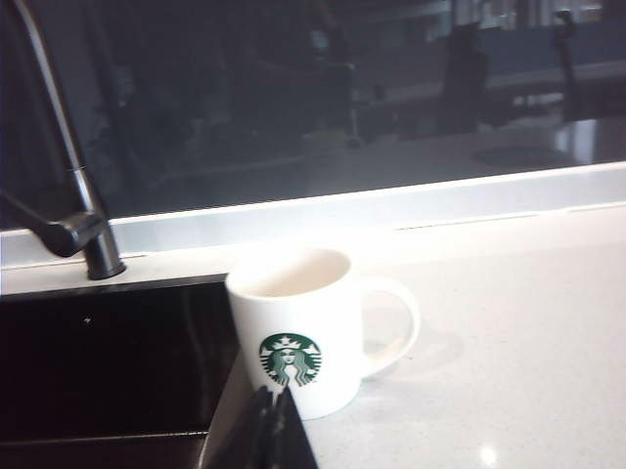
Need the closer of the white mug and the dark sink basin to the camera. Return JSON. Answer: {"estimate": "white mug"}
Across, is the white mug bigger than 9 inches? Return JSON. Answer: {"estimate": false}
